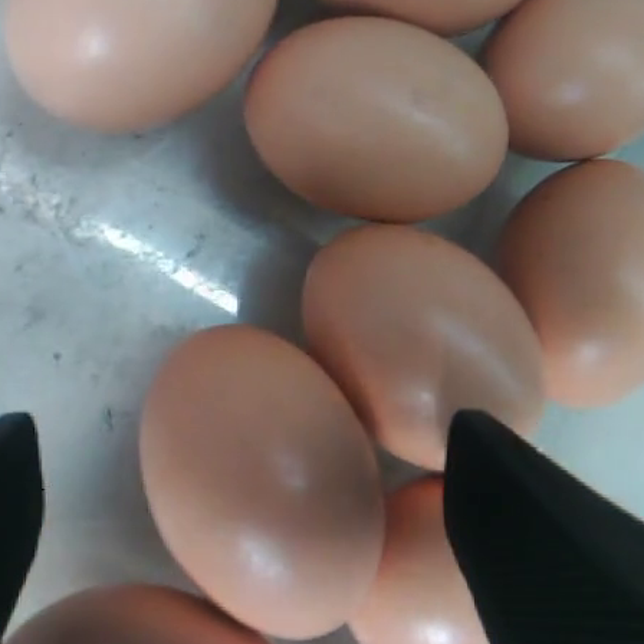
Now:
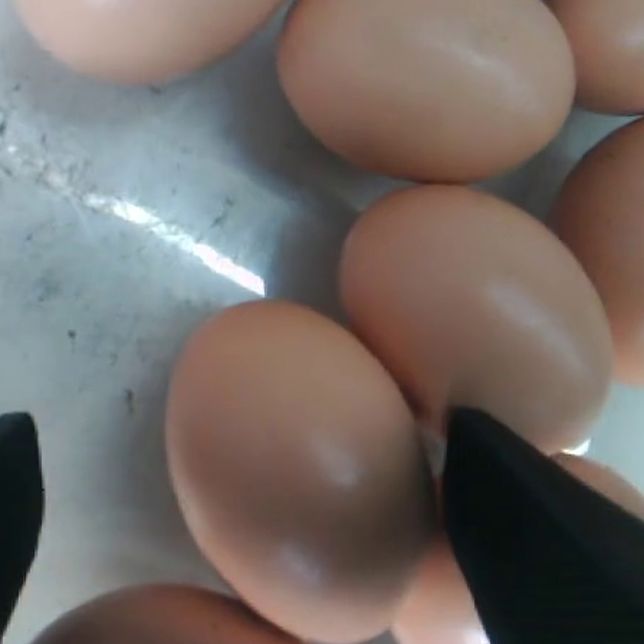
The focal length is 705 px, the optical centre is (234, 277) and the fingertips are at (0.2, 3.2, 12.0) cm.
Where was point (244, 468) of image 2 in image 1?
[213, 476]
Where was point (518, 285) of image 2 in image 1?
[461, 314]
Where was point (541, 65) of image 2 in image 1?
[475, 120]
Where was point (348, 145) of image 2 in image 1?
[308, 187]
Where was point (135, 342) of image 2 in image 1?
[115, 364]
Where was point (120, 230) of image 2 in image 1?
[102, 262]
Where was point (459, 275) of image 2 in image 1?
[407, 305]
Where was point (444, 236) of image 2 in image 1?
[393, 270]
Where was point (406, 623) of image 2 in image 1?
[363, 620]
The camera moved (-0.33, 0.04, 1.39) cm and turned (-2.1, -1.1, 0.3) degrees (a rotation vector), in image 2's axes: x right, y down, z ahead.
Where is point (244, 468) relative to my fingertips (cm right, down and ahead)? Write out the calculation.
Match in image 1: (213, 476)
Lens distortion: small, but the point shifts too little to triangulate reliably
Estimated depth ~ 10.6 cm
Right of the camera = (x - centre x) * depth / focal length = (244 - 234) * 10.6 / 705 = 0.2 cm
Down from the camera = (y - centre y) * depth / focal length = (468 - 277) * 10.6 / 705 = 2.9 cm
From the fingertips = (right, down, depth) - fingertips = (0.2, 2.9, 10.6) - (0.2, 3.2, 12.0) = (0.0, -0.3, -1.4) cm
Would closing now pinch that exact spot? yes
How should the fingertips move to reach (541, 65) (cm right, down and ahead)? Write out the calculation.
Match in image 1: (475, 120)
Lens distortion: small
Without the rotation = (475, 120) rotated by (2.1, 1.1, -0.3) degrees = (492, 90)
Shift in x = 492 - 541 = -49 px
Pixels from centre = 492 - 234 = 258 px
Depth = (focal length * move right - pixels from centre * move ahead) / shift = (705 * (-0.33) - 258 * 1.39) / (-49) = (-232.65 - 358.62) / (-49) = -591.27 / (-49) = 12.1 cm
Right of the camera = (x - centre x) * depth / focal length = (541 - 234) * 12.1 / 705 = 5.3 cm
Down from the camera = (y - centre y) * depth / focal length = (65 - 277) * 12.1 / 705 = -3.6 cm
From the fingertips = (right, down, depth) - fingertips = (5.3, -3.6, 12.1) - (0.2, 3.2, 12.0) = (5.1, -6.8, 0.1) cm
Would closing now pinch that exact spot? no
